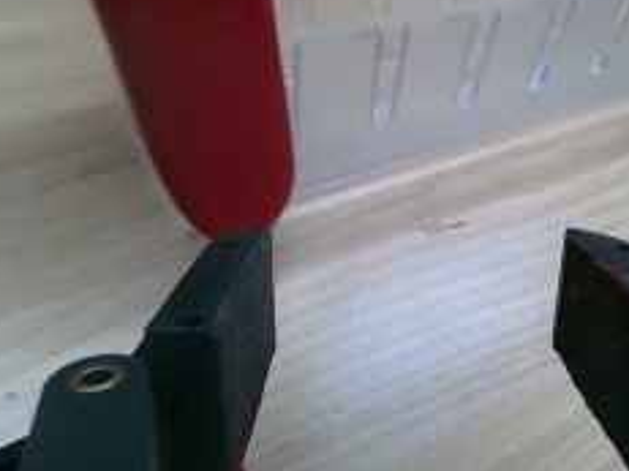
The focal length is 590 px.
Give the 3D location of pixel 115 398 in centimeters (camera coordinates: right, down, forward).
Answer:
(-2.1, 1.8, 6.6)

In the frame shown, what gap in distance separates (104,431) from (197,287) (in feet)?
0.088

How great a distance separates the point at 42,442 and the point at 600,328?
7.7cm

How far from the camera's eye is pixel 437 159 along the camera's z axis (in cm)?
29.6

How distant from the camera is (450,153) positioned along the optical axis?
299 millimetres

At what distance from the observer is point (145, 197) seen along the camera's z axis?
273 mm

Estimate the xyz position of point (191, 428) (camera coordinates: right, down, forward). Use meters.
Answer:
(-0.016, 0.025, 0.077)

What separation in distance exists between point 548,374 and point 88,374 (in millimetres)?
200

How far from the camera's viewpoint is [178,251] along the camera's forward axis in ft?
0.832

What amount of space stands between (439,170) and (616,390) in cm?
21.6

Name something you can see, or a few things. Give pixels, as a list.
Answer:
- red cloth (194, 63)
- clear plastic divider tray (518, 63)

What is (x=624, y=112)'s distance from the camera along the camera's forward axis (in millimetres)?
341

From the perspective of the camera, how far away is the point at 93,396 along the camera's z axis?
2.60 inches

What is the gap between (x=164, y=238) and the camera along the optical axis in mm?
257

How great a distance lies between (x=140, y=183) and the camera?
10.96 inches
